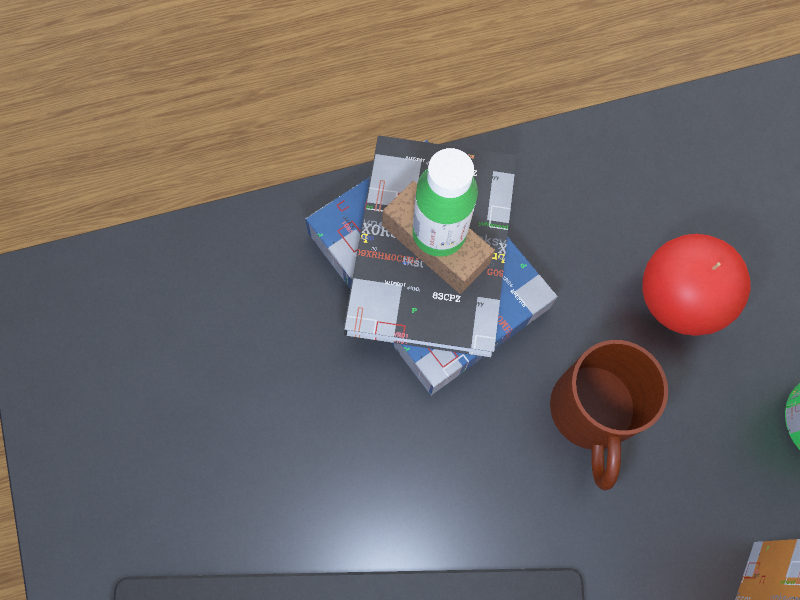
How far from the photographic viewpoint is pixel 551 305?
2.277 feet

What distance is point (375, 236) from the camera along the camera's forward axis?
2.182 feet

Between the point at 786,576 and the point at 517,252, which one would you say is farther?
the point at 517,252

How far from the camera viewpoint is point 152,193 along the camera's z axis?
5.627 feet

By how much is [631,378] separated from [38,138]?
1512 millimetres

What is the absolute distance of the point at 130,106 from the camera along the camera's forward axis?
1.778m

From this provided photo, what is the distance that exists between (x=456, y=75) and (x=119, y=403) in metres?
1.347

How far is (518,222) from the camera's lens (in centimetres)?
73.0

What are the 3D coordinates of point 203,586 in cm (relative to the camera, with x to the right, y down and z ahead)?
(-14.9, 21.7, 61.6)

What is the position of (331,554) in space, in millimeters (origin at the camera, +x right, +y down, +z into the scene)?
(-54, 200, 637)

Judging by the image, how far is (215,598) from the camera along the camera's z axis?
613 millimetres

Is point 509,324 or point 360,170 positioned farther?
point 360,170

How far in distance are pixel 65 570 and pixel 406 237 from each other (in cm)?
37.0

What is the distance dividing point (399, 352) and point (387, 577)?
0.180 metres

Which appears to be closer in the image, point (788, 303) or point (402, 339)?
point (402, 339)

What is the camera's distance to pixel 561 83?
182.6cm

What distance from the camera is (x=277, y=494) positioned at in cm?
65.0
